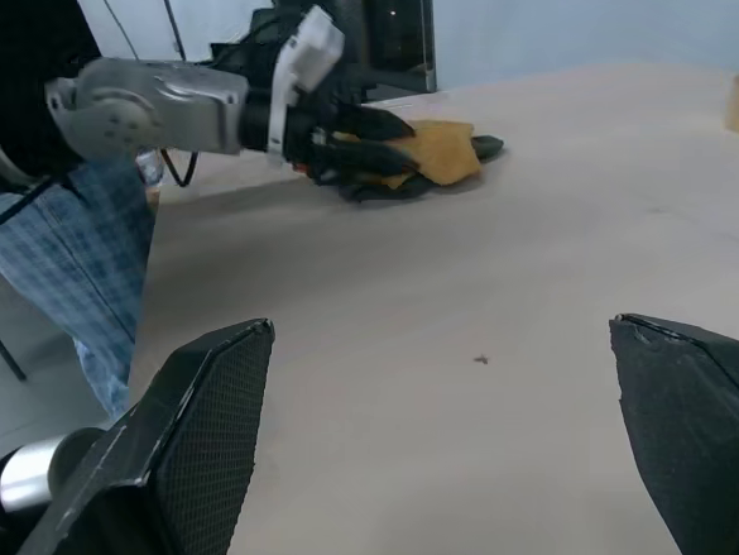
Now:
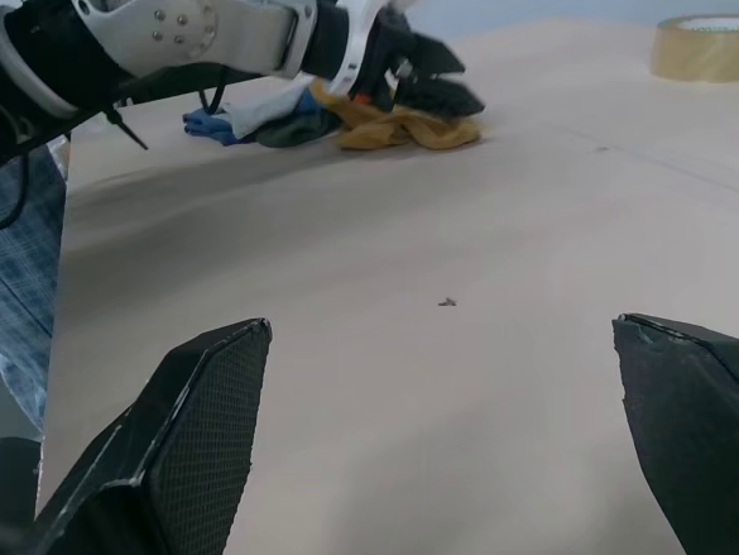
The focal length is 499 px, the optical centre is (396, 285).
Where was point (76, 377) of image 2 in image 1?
hidden
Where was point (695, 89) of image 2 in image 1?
out of view
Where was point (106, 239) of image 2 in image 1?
[181, 259]
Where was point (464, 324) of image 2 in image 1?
[493, 383]
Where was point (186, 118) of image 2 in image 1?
hidden
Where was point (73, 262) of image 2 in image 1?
[151, 279]
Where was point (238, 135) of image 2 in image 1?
hidden
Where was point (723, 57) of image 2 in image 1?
out of view
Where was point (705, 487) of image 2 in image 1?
on the gripper
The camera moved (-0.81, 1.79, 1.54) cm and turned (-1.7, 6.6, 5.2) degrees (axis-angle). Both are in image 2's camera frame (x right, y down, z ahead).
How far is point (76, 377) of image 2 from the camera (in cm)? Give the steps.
In image 1: hidden, so can't triangulate
Depth ≈ 22.4 cm
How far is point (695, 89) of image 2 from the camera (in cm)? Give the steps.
In image 1: out of view, so can't triangulate
Depth ≈ 45.7 cm
